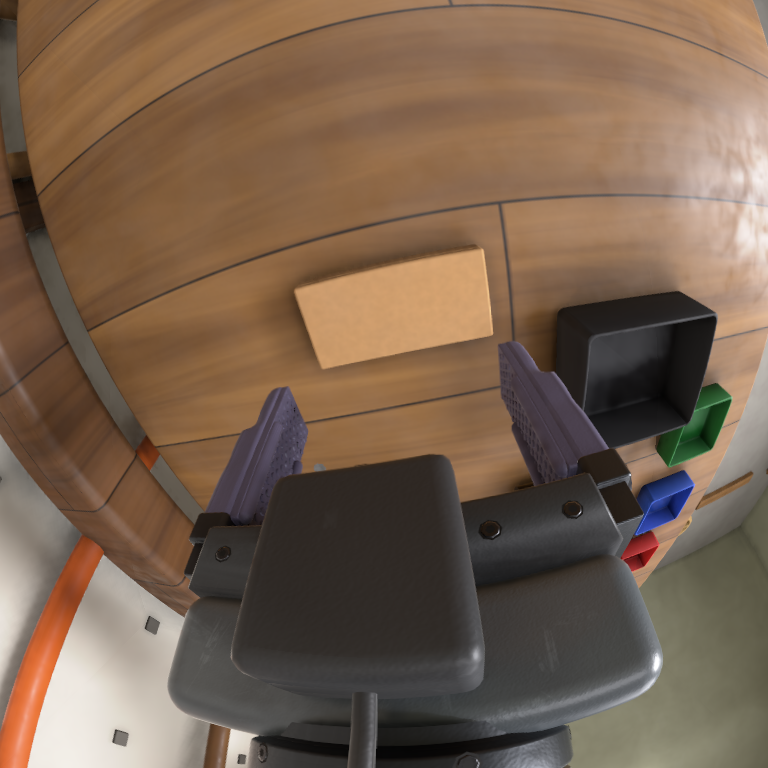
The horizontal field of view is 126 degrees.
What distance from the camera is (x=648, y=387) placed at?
261 millimetres

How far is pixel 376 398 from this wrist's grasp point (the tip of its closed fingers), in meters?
0.115

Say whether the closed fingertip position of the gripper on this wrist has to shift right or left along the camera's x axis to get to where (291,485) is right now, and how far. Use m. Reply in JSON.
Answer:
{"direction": "left", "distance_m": 0.021}

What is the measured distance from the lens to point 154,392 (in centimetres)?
27.1

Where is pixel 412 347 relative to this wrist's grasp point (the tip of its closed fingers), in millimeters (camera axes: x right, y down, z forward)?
(13, -27, 70)

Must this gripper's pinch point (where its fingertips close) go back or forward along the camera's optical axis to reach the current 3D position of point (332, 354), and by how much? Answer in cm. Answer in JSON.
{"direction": "forward", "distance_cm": 7.3}

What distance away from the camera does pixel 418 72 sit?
148 millimetres

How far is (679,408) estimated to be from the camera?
0.785 ft

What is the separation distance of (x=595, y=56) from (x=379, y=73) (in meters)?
0.149

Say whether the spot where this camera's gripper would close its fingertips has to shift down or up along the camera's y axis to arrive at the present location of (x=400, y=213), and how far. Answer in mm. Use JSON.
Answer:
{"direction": "up", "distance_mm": 108}

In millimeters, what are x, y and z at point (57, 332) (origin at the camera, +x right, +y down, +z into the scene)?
(-300, -47, 218)

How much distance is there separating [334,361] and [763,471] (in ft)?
12.139

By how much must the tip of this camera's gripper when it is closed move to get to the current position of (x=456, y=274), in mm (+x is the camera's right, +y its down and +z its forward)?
(38, -69, 43)

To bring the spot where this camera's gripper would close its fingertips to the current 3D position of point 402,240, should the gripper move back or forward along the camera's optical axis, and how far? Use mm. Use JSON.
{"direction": "forward", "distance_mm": 49}

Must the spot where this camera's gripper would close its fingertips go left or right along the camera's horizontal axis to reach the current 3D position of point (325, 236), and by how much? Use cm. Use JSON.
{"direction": "left", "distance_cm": 4.3}

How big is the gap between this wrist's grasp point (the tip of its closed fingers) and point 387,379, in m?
0.105

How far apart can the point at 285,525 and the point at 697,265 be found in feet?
1.126

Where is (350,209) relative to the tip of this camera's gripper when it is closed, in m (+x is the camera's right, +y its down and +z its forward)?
(-0.026, -0.111, 0.039)

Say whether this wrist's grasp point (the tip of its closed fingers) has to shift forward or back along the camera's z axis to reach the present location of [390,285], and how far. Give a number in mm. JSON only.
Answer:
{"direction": "forward", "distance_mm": 48}

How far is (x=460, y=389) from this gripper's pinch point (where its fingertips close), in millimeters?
122
